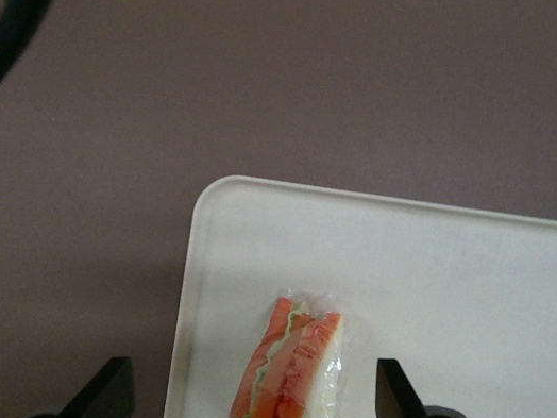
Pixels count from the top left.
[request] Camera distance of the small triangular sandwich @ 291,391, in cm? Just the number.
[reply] 24.4
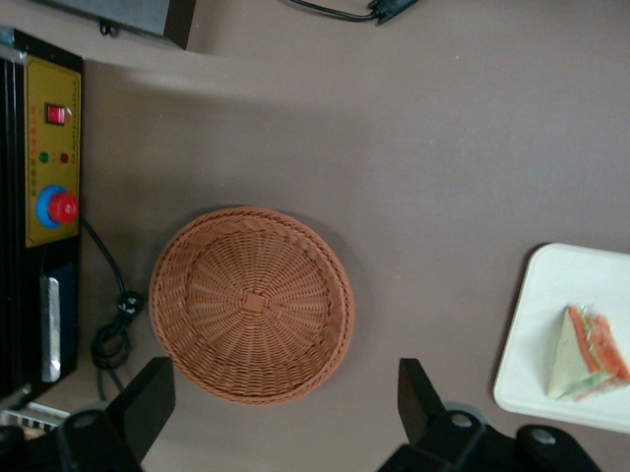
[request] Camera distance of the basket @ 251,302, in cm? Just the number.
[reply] 57.0
